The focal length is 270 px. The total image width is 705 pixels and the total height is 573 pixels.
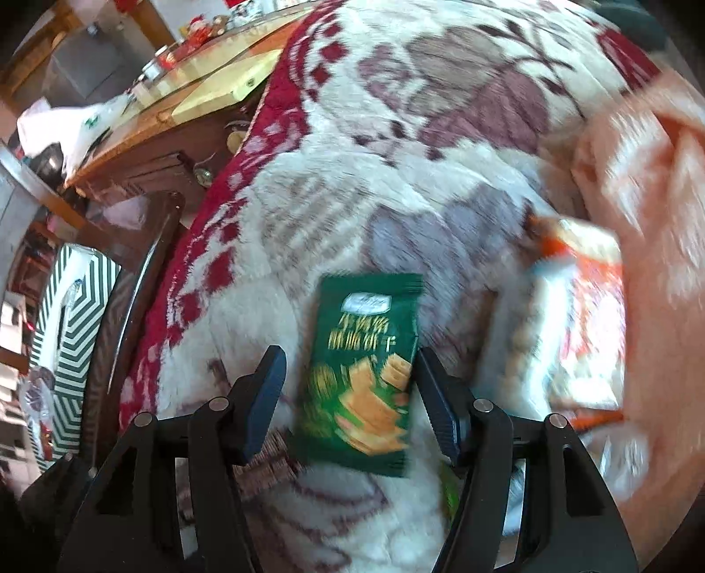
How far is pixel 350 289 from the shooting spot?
13.8 centimetres

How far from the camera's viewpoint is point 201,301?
16.4 cm

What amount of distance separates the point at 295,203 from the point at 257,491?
179 millimetres

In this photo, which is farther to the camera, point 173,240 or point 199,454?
point 173,240

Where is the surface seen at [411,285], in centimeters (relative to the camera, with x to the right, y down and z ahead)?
(3.1, -0.2, 13.1)

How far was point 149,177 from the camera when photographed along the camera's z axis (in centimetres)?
57.7

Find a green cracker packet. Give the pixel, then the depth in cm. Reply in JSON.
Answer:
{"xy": [365, 370], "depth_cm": 11.6}

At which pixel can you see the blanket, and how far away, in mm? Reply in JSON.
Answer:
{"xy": [396, 132], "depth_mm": 202}

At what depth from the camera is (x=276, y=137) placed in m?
0.231

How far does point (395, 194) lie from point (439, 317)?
0.080 meters

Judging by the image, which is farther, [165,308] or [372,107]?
[372,107]

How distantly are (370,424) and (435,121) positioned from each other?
231 millimetres

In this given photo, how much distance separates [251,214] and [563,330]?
20.1cm

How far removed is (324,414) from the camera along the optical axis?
0.381 ft

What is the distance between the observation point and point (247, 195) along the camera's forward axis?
0.195 metres

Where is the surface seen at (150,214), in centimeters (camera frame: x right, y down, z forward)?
(-20.5, -7.7, 21.9)

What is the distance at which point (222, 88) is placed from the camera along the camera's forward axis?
0.293 m

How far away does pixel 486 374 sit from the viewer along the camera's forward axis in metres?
0.105

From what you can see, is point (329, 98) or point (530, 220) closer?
point (530, 220)

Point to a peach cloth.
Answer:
(661, 220)
